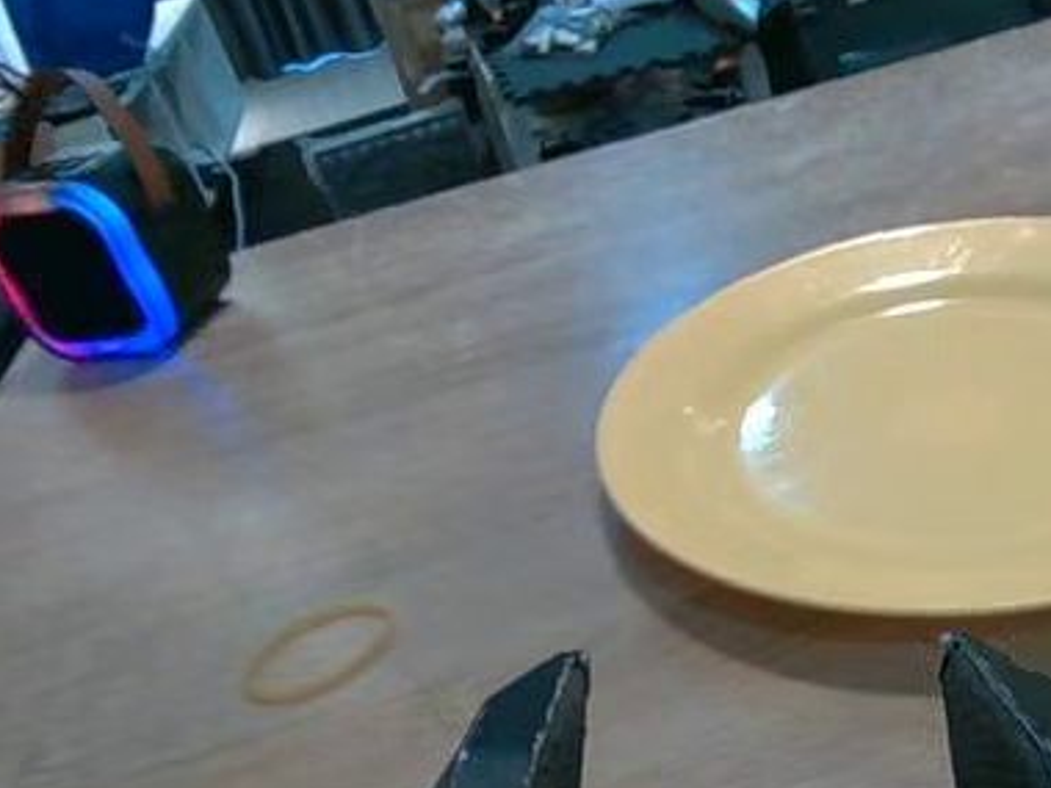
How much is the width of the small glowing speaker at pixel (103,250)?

12.6 cm

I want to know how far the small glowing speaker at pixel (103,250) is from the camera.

50.7 cm

